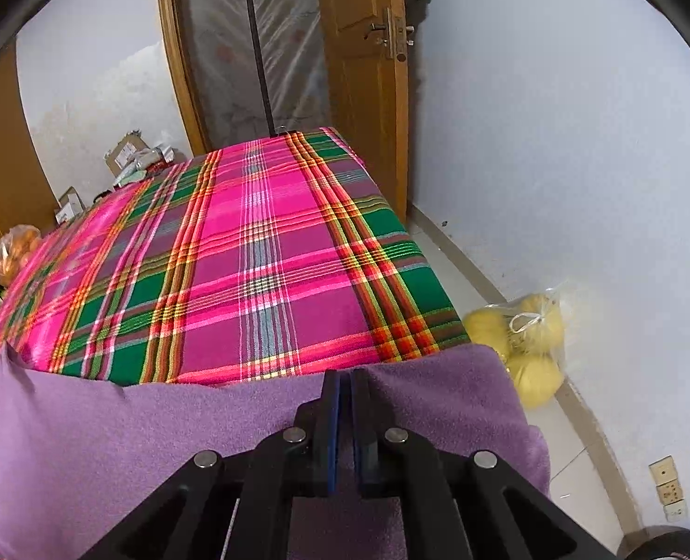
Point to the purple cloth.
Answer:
[117, 443]

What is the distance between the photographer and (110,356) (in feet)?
0.49

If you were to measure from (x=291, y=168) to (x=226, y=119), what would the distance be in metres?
1.53

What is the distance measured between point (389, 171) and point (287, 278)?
88.5 cm

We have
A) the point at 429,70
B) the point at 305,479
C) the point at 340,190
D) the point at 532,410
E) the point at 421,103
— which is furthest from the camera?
the point at 421,103

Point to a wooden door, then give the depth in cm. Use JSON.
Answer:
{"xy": [363, 71], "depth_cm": 87.2}

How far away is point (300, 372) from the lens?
0.445 ft

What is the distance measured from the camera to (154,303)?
0.599 ft

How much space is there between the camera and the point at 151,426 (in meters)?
0.11

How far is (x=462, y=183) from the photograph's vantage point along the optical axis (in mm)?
952

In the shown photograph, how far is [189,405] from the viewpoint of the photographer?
0.12m

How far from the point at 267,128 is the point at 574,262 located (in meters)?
1.74

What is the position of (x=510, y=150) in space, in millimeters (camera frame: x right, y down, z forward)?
(472, -385, 664)

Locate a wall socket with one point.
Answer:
[669,489]

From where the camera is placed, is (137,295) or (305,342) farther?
(137,295)

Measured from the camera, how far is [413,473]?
0.189ft

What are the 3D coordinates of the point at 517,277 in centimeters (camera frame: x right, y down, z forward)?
(56.0, -1.7, 80.9)

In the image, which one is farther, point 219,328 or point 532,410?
point 532,410

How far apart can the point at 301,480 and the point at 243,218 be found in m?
0.24

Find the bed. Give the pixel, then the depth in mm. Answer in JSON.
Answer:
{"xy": [267, 276], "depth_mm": 190}

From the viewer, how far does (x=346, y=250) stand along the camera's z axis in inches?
7.95
